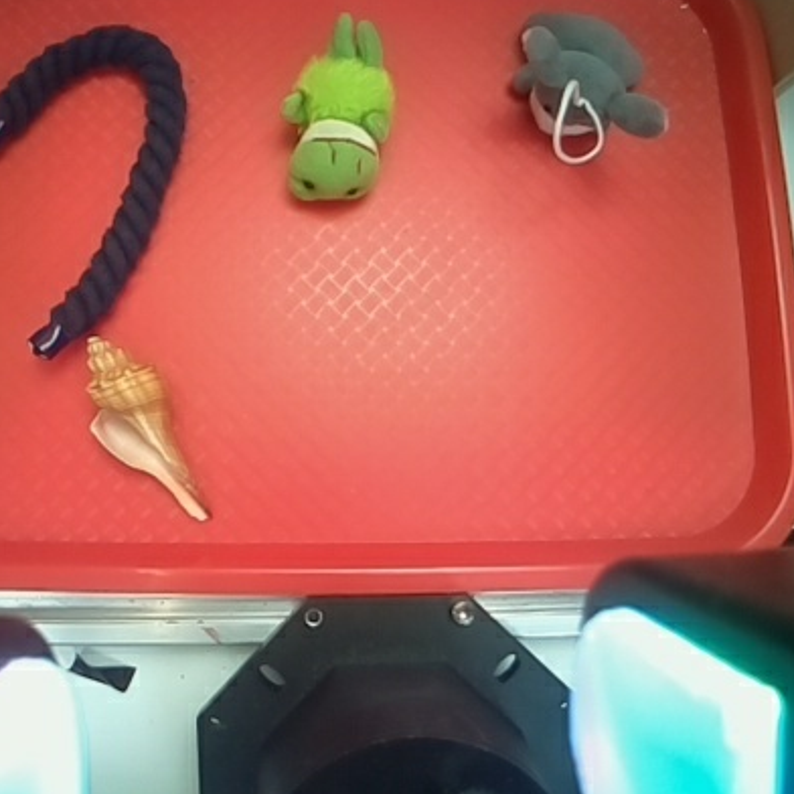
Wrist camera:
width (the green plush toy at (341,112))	0.046m
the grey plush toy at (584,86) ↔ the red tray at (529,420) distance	0.135m
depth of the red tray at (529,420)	0.285m
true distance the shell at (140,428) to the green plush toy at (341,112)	0.148m
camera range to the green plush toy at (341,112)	0.264m
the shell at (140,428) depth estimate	0.260m
